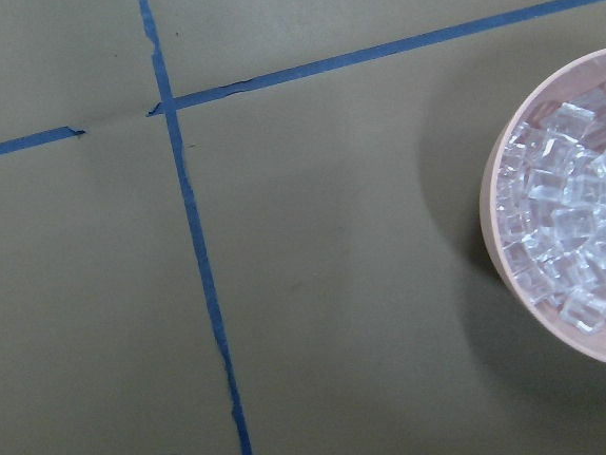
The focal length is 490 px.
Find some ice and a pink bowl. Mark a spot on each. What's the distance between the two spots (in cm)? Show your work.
Ice: at (586, 309), depth ~ 34.1 cm
Pink bowl: at (598, 67), depth ~ 31.7 cm
Gap in the image plane ~ 16.4 cm
Depth gap = 34.1 - 31.7 = 2.4 cm
Straight-line distance = sqrt(gap in the image plane**2 + depth gap**2) = sqrt(16.4**2 + 2.4**2) = 16.6 cm
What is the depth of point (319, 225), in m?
0.398
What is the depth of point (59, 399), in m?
0.397
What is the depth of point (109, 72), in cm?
40.9
